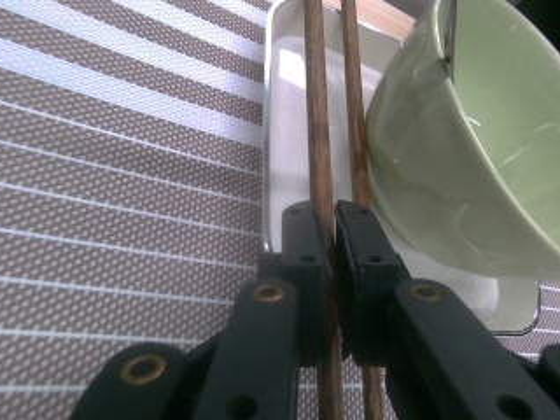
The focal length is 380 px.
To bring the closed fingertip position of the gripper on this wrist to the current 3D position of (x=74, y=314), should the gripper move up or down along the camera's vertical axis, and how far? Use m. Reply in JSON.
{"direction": "down", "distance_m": 0.021}

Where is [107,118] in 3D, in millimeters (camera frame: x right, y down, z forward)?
(-59, -31, 130)

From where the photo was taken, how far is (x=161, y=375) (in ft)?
0.176

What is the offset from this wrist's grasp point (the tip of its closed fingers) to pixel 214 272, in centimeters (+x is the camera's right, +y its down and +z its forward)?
(-3.4, 1.3, 1.5)

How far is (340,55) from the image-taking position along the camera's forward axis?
0.199 meters

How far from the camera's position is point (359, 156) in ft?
0.482

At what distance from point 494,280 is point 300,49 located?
15.1 centimetres

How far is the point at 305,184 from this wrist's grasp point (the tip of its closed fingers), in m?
0.046

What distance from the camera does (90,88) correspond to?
13.1 cm

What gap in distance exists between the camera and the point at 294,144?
0.161 m

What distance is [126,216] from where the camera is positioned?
121 millimetres

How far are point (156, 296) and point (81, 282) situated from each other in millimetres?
21

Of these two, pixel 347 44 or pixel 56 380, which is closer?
pixel 56 380

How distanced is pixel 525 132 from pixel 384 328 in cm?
16.1

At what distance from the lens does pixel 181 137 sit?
14.0 centimetres

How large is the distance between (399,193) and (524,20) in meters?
0.105

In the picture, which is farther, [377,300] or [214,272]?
[214,272]

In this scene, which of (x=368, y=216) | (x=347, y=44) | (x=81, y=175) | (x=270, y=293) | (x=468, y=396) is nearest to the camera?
(x=468, y=396)

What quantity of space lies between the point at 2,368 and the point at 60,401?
1.6cm

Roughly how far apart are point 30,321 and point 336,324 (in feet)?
0.259

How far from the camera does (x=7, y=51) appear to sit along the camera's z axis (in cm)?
12.3

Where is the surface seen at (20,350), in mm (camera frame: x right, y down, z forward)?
(-65, 35, 96)

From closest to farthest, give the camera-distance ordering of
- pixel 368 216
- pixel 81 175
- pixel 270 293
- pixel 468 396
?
pixel 468 396 → pixel 270 293 → pixel 368 216 → pixel 81 175

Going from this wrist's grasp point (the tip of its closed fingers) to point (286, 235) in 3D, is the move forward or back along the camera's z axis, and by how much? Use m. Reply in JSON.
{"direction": "back", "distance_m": 0.026}

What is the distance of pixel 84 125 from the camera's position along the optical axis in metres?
0.126

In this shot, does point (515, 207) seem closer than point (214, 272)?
Yes

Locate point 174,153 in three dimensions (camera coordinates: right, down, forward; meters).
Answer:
(-0.038, -0.020, 0.137)
